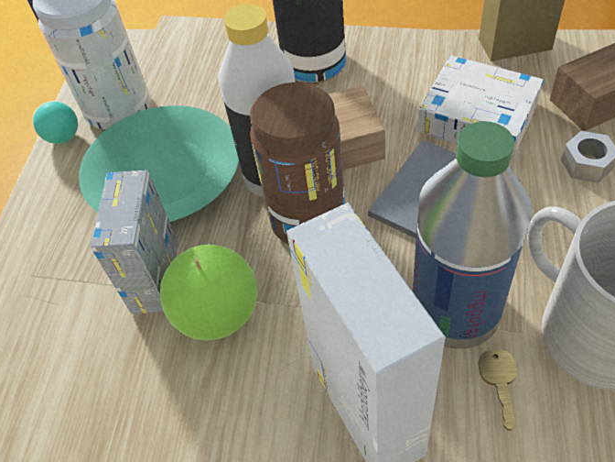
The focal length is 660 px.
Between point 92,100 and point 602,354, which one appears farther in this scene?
point 92,100

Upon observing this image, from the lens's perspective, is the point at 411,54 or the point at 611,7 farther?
the point at 611,7

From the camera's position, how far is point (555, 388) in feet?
1.505

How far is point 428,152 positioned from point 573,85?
5.62 inches

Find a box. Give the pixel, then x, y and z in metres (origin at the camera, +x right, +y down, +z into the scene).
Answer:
(478, 100), at (0.153, -0.117, 0.591)

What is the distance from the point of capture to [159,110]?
63.9 cm

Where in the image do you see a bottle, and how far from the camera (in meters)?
(470, 236), 0.379 meters

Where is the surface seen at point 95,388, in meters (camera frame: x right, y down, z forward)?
(-0.155, 0.115, 0.492)

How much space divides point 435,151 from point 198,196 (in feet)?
0.698

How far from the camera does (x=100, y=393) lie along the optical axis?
489 mm

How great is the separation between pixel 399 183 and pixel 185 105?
22.2 cm

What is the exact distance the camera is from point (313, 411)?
466 millimetres

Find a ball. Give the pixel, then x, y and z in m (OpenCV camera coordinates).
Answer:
[55, 122], at (-0.232, -0.100, 0.619)

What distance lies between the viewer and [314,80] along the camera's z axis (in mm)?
660

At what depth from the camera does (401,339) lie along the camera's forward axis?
304mm

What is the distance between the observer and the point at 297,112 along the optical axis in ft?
1.512

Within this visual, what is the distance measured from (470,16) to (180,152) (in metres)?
1.401

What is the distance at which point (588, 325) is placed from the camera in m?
0.411

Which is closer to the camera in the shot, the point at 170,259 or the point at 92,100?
the point at 170,259

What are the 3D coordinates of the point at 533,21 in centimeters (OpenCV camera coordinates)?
(21.8, -20.2, 63.3)
